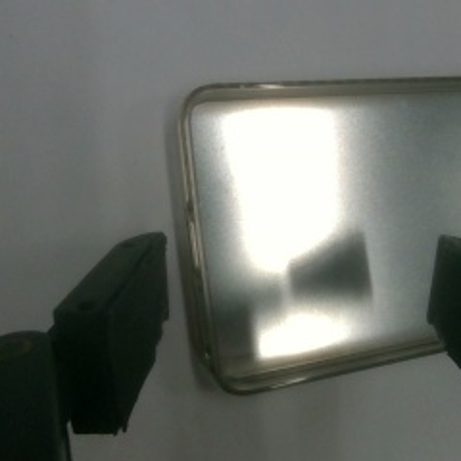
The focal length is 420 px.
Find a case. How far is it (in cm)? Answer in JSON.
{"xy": [390, 181], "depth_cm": 12.9}
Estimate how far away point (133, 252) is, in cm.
8.1
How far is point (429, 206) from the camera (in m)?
0.13
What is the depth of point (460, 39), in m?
0.13
